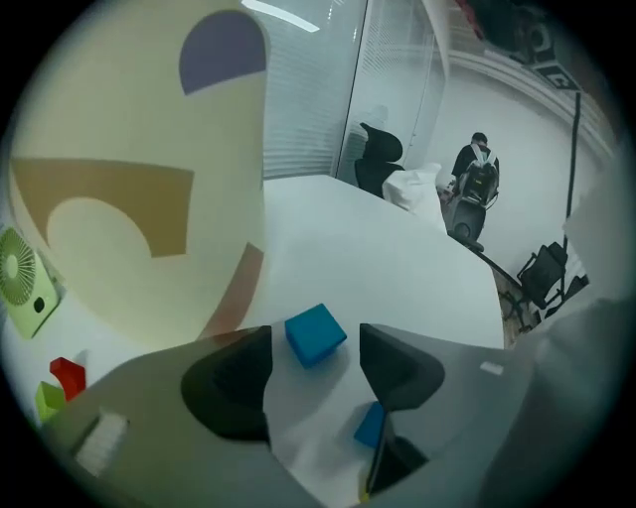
Distance of the point at (382, 155) from the lens, in cm? Return JSON. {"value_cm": 60.2}
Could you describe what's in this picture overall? A fisheye view looks over a gripper's dark jaws onto a white table with a few colourful blocks and a small green fan at the left. A large cream-coloured object with purple, tan and reddish-brown shapes fills much of the left side. In the background there are glass panels, dark chairs and a person by a white wall.
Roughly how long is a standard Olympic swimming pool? An Olympic swimming pool is 50 metres long.
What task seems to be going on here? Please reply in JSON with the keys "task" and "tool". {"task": "apparently reaching for or handling a block on a table", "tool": "two-jawed gripper"}
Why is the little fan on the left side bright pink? The fan on the left is actually light green, not pink.
What's the depth to the point at (389, 359), in cm? Return JSON. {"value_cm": 5.7}
Tell me the distance from the camera to the blue cube at (317, 335). Use cm. Return JSON. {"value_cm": 8.4}
How much greater is the camera distance to the point at (344, 196) than to the point at (377, 329), in cm? Return JSON. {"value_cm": 29.6}
